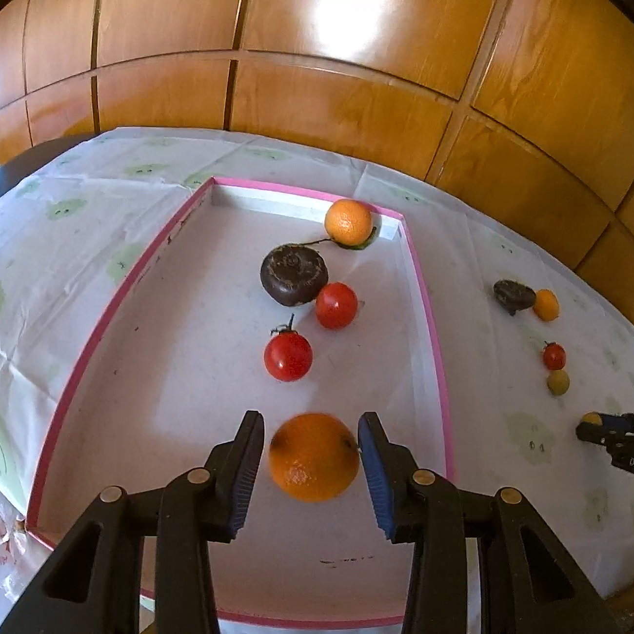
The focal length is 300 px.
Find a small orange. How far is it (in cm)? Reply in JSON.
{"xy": [347, 221], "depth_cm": 22.6}
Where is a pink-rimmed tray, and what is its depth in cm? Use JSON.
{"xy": [425, 313], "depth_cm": 18.3}
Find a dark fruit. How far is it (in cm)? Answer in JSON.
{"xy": [293, 275], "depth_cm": 18.3}
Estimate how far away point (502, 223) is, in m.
0.439
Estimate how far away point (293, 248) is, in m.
0.193
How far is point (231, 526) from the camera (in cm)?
6.3
